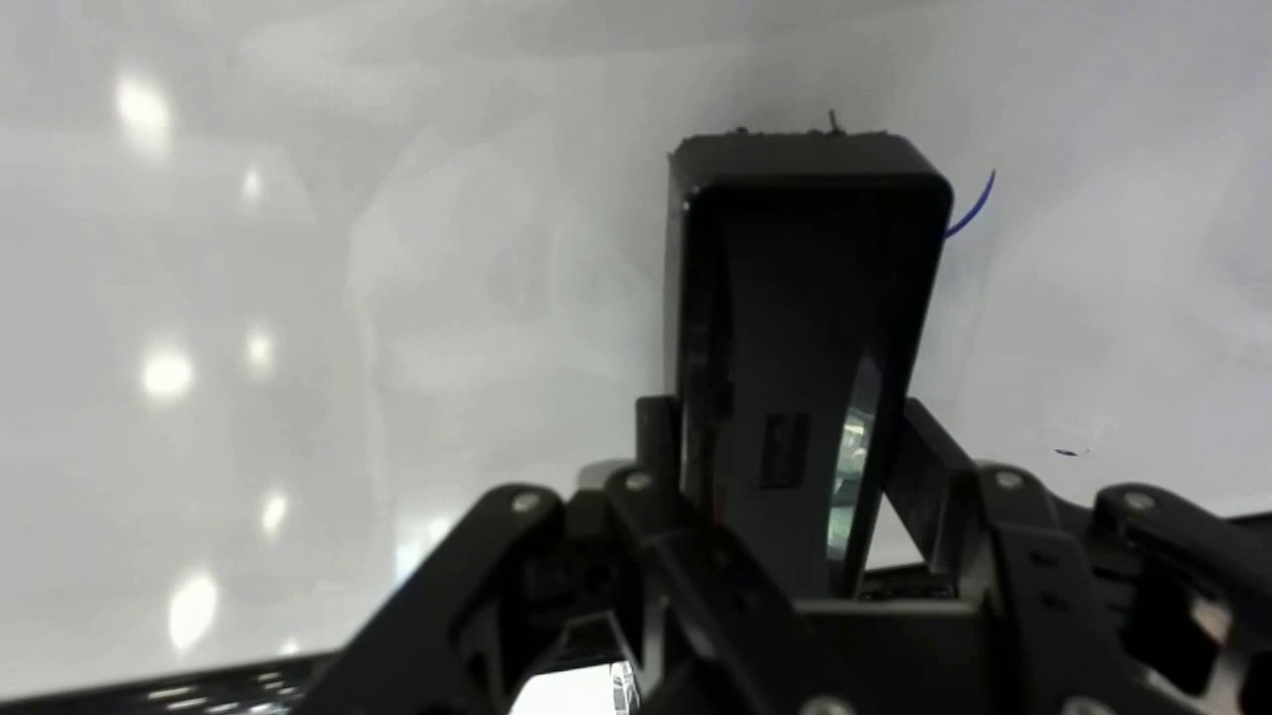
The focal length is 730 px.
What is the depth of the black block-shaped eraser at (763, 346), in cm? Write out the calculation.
Real span ≈ 5.1 cm
Endpoints: (667, 323), (909, 382)
Span in the image = √((909 - 667)² + (382 - 323)²) = 249 px
Depth = focal length × real span / span in the image = 730 × 5.1 / 249 = 15.0 cm
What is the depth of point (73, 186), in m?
0.15
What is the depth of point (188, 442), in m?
0.18
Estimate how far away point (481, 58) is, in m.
0.15
